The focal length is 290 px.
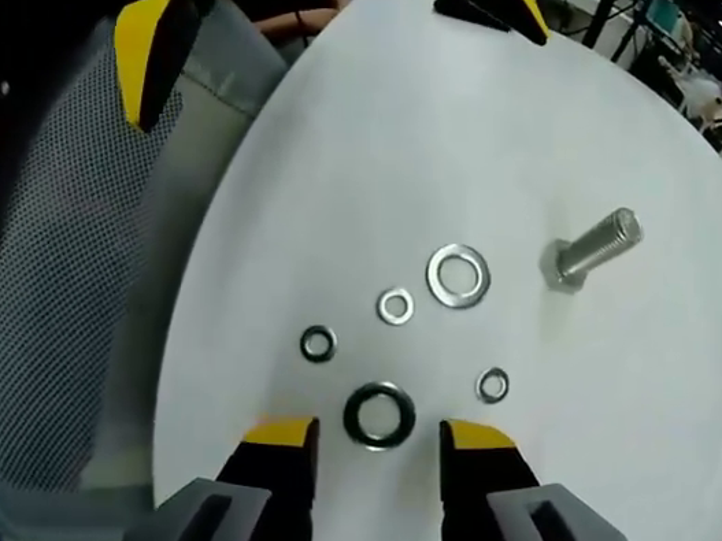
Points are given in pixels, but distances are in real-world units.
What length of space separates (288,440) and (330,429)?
0.180 feet

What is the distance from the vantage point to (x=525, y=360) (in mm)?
134

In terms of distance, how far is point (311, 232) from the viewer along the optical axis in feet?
0.540

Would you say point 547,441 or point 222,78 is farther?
point 222,78

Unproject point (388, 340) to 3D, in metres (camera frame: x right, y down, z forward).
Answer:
(0.014, 0.035, 0.142)

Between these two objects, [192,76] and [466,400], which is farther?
[192,76]

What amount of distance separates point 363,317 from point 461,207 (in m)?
0.087

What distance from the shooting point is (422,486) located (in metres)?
0.116

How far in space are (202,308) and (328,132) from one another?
0.144m

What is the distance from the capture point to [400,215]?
0.165 meters

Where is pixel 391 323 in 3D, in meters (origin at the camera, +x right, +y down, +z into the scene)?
(0.015, 0.027, 0.145)

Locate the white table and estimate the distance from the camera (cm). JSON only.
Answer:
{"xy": [330, 166], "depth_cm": 18.0}

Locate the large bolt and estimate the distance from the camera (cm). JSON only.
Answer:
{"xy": [589, 251], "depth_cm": 11.1}

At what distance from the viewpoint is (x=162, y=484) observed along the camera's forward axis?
11.8cm

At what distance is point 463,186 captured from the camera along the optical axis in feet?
0.556

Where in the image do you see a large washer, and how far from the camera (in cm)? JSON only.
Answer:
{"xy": [380, 417], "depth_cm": 13.0}

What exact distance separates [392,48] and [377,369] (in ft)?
0.954

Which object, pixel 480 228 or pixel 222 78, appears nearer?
pixel 480 228

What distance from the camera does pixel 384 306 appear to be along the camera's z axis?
5.82 inches

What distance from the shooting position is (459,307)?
5.72 inches
